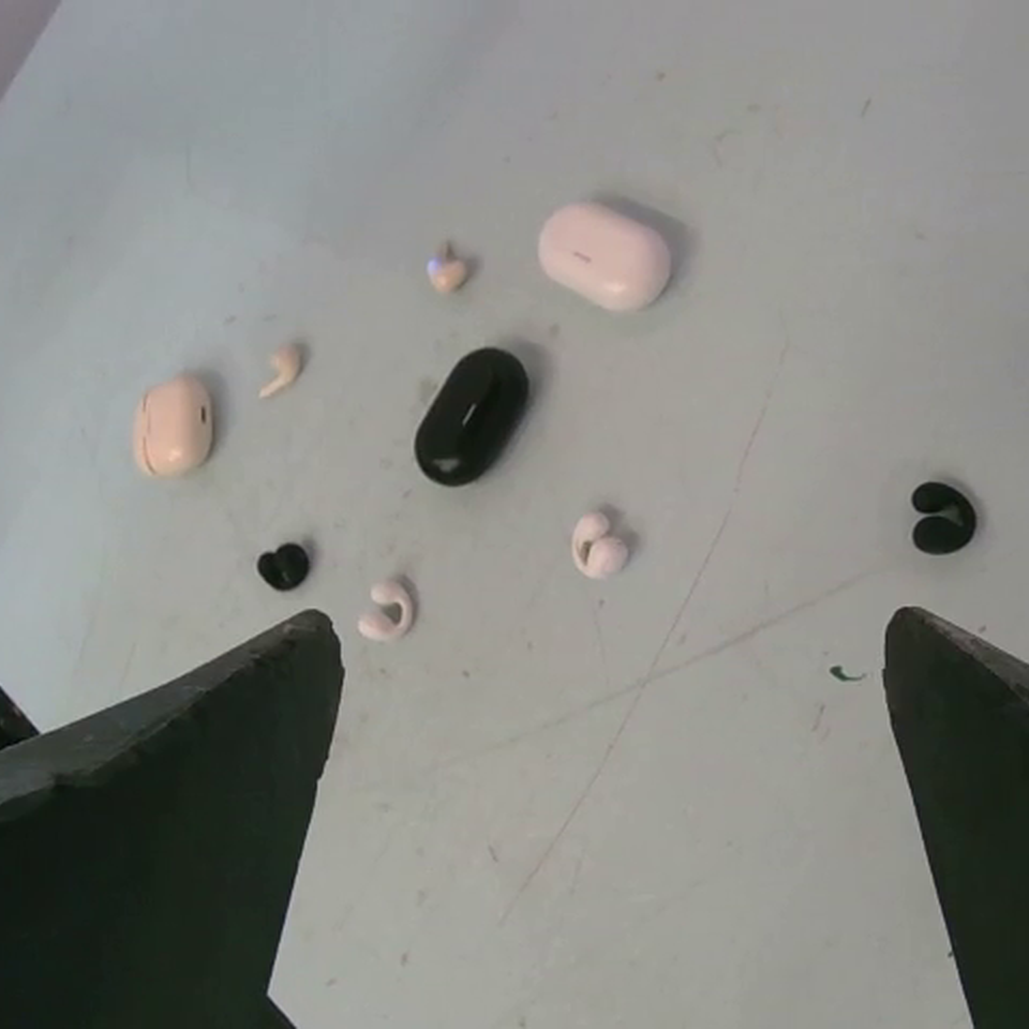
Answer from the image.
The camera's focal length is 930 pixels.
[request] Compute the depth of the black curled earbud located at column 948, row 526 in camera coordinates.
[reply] The camera sees the black curled earbud located at column 948, row 526 at a depth of 33.0 centimeters.
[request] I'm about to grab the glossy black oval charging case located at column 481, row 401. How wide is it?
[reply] A grasp on the glossy black oval charging case located at column 481, row 401 requires a jaw opening of about 3.8 centimeters.
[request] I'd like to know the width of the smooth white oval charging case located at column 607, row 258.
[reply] The real width of the smooth white oval charging case located at column 607, row 258 is roughly 3.9 centimeters.
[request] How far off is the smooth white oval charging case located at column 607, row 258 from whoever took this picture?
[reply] The camera is separated from the smooth white oval charging case located at column 607, row 258 by 40.0 centimeters.
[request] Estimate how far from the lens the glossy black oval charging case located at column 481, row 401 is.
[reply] The distance from the camera to the glossy black oval charging case located at column 481, row 401 is 40.7 centimeters.
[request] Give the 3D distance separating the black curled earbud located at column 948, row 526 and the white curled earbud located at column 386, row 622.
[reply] The vector from the black curled earbud located at column 948, row 526 to the white curled earbud located at column 386, row 622 has a length of 24.1 centimeters.
